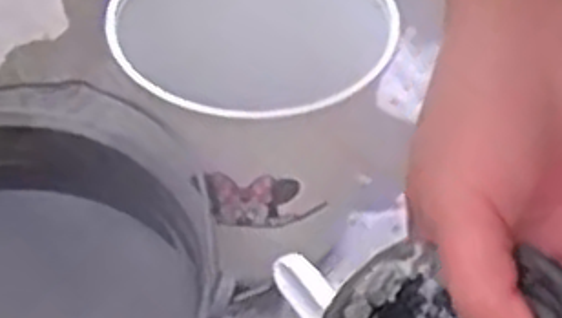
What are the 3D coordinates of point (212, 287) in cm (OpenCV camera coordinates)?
(-4.7, 8.8, 79.8)

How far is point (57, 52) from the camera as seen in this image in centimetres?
132.5

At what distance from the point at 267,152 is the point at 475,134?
60.2 centimetres

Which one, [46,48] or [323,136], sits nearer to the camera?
[323,136]

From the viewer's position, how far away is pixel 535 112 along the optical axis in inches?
14.37

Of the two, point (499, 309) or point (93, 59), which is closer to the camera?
point (499, 309)

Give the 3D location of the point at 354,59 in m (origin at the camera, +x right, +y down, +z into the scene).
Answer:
(0.059, -0.080, 0.936)

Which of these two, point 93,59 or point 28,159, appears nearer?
point 28,159

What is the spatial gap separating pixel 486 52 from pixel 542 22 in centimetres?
2.0

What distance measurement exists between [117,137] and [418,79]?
0.468 metres

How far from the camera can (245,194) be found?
0.984m

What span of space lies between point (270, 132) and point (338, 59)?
0.081m

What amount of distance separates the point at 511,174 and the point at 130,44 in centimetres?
64.0

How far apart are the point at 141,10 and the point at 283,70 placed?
14.0cm

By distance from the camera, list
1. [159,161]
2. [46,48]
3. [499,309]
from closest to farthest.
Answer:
[499,309], [159,161], [46,48]

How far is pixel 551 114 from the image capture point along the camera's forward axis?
366mm

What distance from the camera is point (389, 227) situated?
1.175 m

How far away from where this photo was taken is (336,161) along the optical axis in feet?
3.329

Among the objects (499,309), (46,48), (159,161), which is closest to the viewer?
(499,309)

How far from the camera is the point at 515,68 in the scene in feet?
1.187

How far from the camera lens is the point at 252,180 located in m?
0.968

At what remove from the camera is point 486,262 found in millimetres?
362

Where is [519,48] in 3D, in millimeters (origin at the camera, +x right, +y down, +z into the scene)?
(73, -34, 362)
